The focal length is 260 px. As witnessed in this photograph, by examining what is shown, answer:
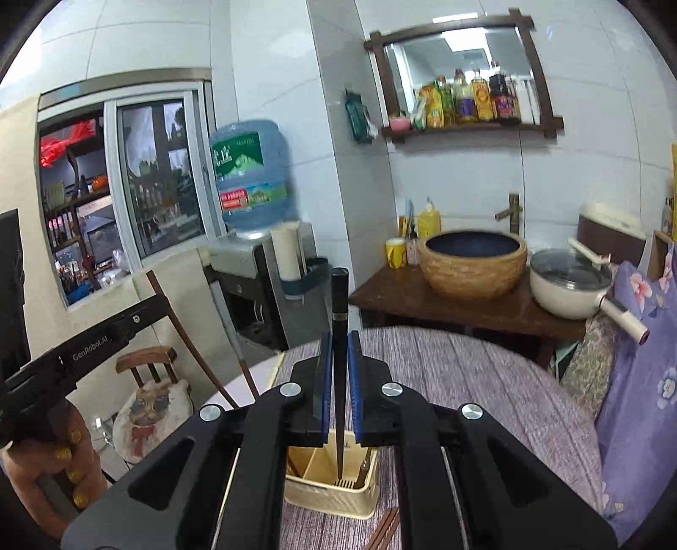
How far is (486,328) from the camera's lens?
2.069ft

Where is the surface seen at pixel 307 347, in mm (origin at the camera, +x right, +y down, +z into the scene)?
(-81, 192, 650)

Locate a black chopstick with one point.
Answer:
(340, 313)

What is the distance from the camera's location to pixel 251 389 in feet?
0.863

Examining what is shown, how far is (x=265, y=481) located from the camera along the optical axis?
4.1cm

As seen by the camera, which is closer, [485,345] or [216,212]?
[485,345]

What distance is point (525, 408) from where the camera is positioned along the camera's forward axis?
13.27 inches

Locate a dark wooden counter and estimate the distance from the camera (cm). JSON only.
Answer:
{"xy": [422, 300], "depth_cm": 78.9}

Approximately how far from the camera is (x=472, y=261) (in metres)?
0.642

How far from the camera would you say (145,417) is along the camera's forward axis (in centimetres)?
53.3

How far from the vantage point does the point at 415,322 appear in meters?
0.803

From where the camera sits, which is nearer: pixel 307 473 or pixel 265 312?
pixel 307 473

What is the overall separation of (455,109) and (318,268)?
798 mm

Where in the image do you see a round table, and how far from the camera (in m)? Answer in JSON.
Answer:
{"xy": [466, 380], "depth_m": 0.450}

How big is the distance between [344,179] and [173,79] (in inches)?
34.24

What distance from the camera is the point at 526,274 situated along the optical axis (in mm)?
786

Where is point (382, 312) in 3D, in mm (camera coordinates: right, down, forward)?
(148, 136, 878)

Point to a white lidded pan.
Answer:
(566,284)

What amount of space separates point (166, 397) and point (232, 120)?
114.3cm

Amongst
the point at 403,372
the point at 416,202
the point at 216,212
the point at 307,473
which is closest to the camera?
the point at 307,473

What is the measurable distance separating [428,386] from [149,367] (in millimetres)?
863

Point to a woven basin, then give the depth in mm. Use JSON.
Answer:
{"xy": [473, 264], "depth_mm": 641}
